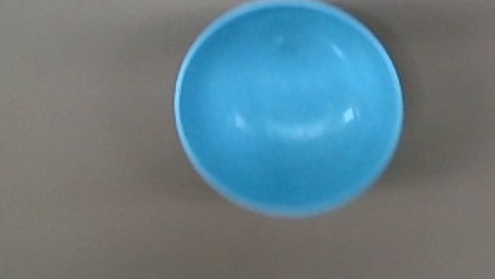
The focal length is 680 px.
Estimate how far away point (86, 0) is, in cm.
43.1
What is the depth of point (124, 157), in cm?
46.5
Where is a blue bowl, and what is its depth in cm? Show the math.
Location: (290, 98)
Edges: (175, 106), (401, 106)
Size in the image = 401 - 175 = 226 px
Real size ≈ 13.5 cm
Distance = focal length · real size / size in the image = 680 · 13.5 / 226 = 40.6 cm
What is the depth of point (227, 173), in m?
0.422
